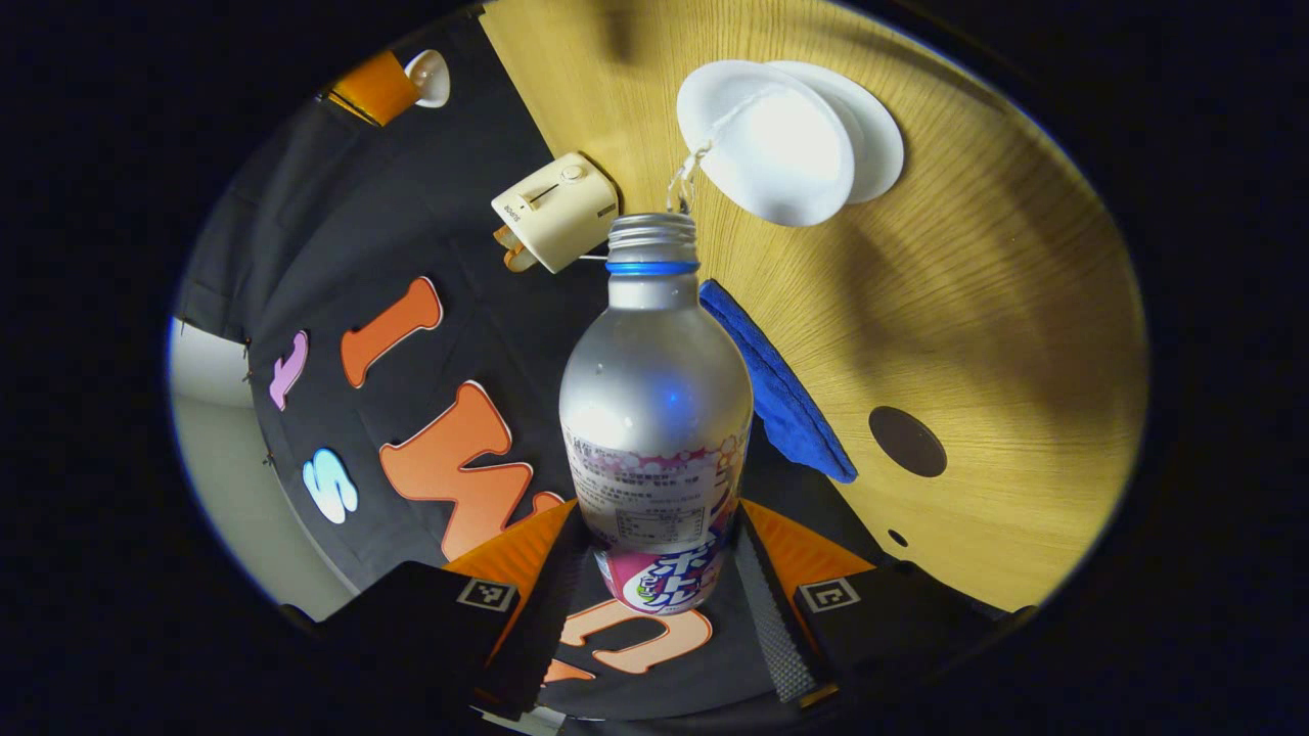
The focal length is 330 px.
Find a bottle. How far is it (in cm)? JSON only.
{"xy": [657, 397], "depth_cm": 8.4}
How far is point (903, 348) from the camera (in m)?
0.18
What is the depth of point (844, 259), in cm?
17.4
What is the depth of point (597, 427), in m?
0.09
